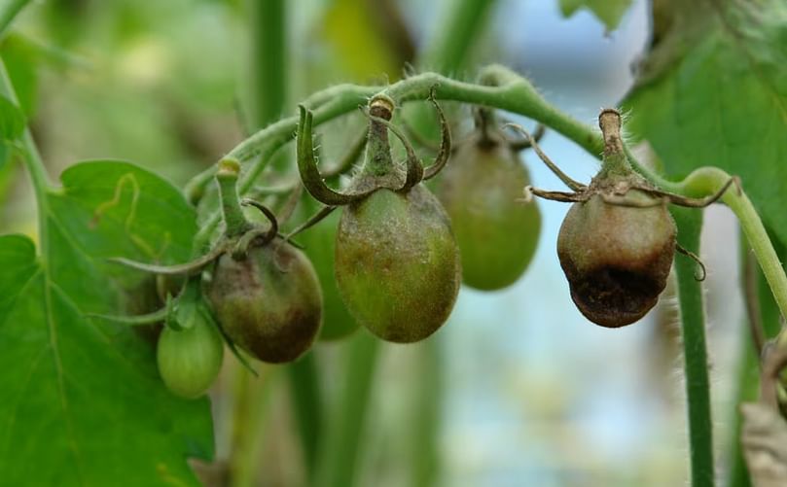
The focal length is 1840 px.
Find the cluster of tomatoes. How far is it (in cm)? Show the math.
Position in the image: (407, 247)
Edges: (169, 305), (660, 196)
Size in pixels = sqrt((660 - 169)^2 + (305 - 196)^2) = 503 px
Actual size: about 9.6 cm
Depth = focal length * actual size / size in pixels = 1840 * 9.6 / 503 = 35.1 cm
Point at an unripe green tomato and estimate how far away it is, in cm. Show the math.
Position in the image: (397, 264)
Edges: (387, 191), (407, 342)
Size in pixels = sqrt((407 - 387)^2 + (342 - 191)^2) = 152 px
Actual size: about 2.9 cm
Depth = focal length * actual size / size in pixels = 1840 * 2.9 / 152 = 35.1 cm
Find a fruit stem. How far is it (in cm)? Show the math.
Position in the image: (378, 137)
Edges: (376, 175), (381, 95)
Size in pixels = sqrt((381 - 376)^2 + (175 - 95)^2) = 80 px
Actual size: about 1.5 cm
Depth = focal length * actual size / size in pixels = 1840 * 1.5 / 80 = 34.5 cm
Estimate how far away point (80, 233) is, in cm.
40.9
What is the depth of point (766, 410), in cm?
39.5
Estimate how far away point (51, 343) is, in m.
0.401
